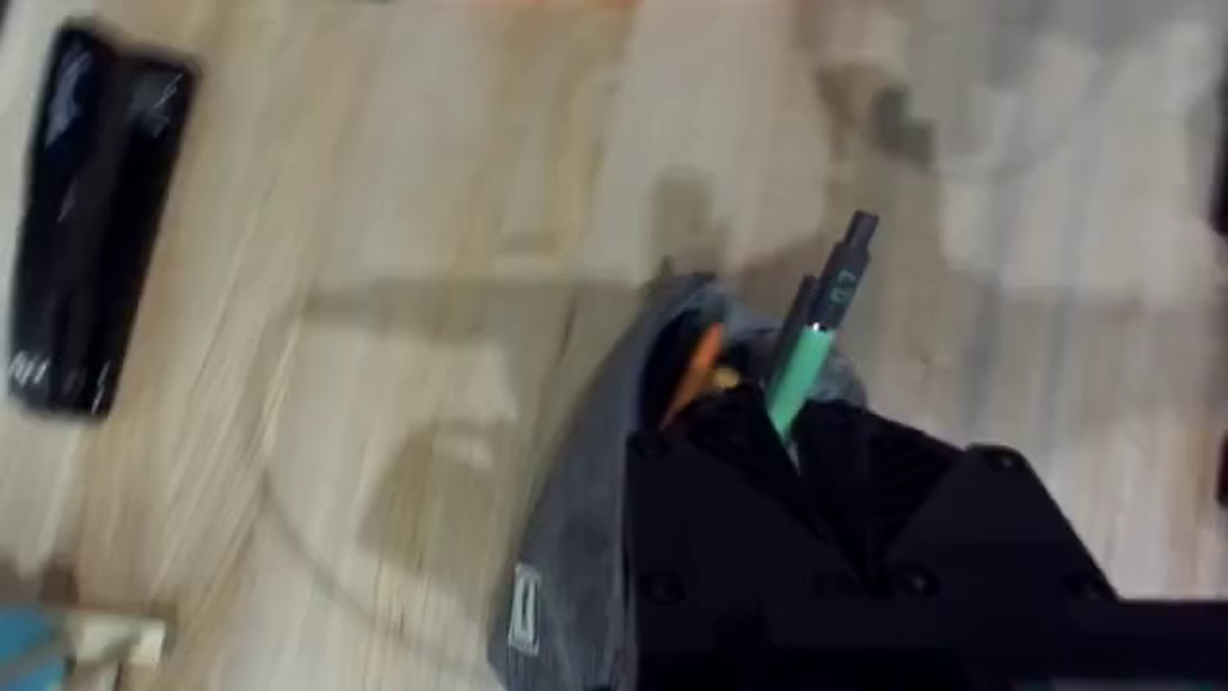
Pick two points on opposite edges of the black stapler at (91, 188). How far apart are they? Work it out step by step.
Real size ≈ 17.1 cm
Opposite edges: (34, 411), (128, 49)
Apparent size = sqrt((128 - 34)^2 + (411 - 49)^2) = 374 px
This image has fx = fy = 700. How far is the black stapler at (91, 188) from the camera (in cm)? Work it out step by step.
Distance = focal length * real size / apparent size = 700 * 17.1 / 374 = 32.0 cm
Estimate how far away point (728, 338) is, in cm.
36.0
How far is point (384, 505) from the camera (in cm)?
36.7
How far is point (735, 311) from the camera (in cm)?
35.6
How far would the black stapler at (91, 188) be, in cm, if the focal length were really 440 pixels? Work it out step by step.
Distance = focal length * real size / apparent size = 440 * 17.1 / 374 = 20.1 cm
